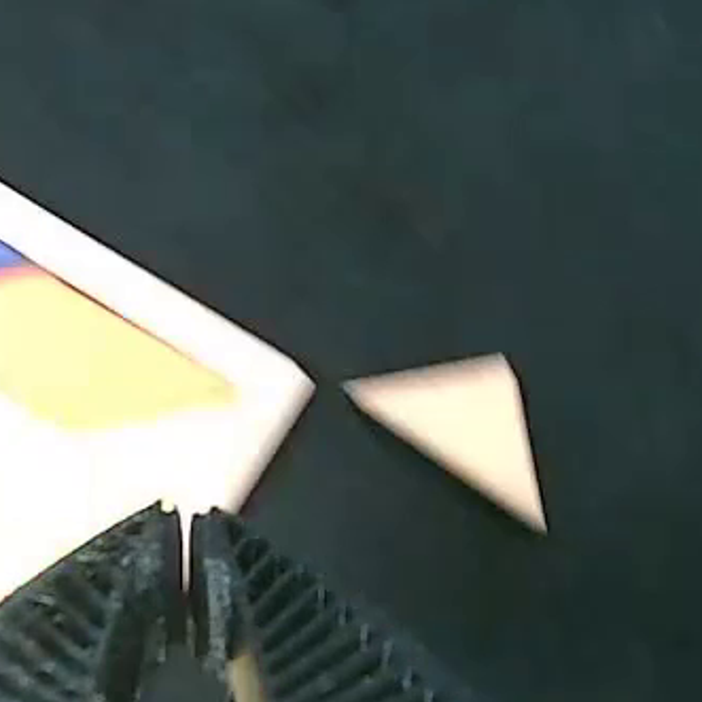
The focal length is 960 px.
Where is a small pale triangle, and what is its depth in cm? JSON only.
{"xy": [461, 427], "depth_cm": 20.6}
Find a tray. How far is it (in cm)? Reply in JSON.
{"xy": [37, 230], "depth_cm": 19.9}
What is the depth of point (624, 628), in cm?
21.0
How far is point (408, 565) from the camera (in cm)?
20.7
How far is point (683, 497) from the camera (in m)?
0.213
